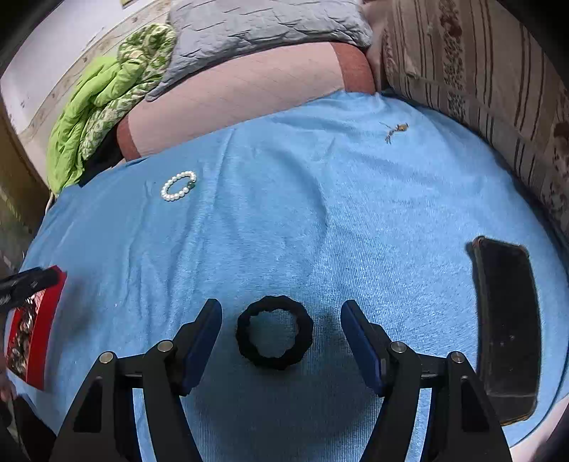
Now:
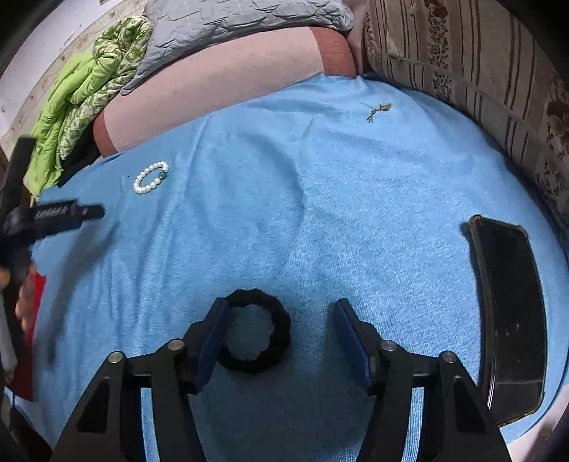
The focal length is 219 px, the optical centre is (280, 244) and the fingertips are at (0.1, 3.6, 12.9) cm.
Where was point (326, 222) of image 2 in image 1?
[346, 239]
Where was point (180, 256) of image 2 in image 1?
[210, 263]
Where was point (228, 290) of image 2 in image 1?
[257, 296]
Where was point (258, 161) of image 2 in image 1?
[283, 177]
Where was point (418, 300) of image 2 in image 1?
[423, 310]
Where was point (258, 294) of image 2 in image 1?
[284, 301]
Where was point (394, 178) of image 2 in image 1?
[408, 200]
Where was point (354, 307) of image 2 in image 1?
[368, 313]
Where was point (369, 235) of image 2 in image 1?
[383, 252]
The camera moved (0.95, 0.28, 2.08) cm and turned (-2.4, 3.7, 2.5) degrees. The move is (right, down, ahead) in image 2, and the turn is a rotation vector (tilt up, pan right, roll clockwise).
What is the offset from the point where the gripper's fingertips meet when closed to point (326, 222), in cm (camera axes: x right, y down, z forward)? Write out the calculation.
In image 1: (346, 239)
Lens distortion: small
Corrected for the turn = (346, 239) rotated by (2.4, -3.7, -2.5) degrees = (330, 227)
Shift in y = 227 - 222 = 5 px, too small to triangulate
Estimated depth ≈ 16.6 cm
Right of the camera = (x - centre x) × depth / focal length = (326 - 280) × 16.6 / 219 = 3.5 cm
Down from the camera = (y - centre y) × depth / focal length = (222 - 244) × 16.6 / 219 = -1.7 cm
Offset = (right, down, depth) - fingertips = (3.5, -1.7, 16.6) - (0.1, 3.6, 12.9) = (3.4, -5.3, 3.7) cm
Would the fingertips close on that exact spot? no
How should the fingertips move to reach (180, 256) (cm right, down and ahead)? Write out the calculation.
In image 1: (210, 263)
Lens distortion: too large to triangulate
Estimated depth ≈ 18.0 cm
Right of the camera ≈ -8.9 cm
Down from the camera ≈ 1.1 cm
Offset = (right, down, depth) - fingertips = (-8.9, 1.1, 18.0) - (0.1, 3.6, 12.9) = (-9.0, -2.5, 5.1) cm
Would the fingertips close on that exact spot? no
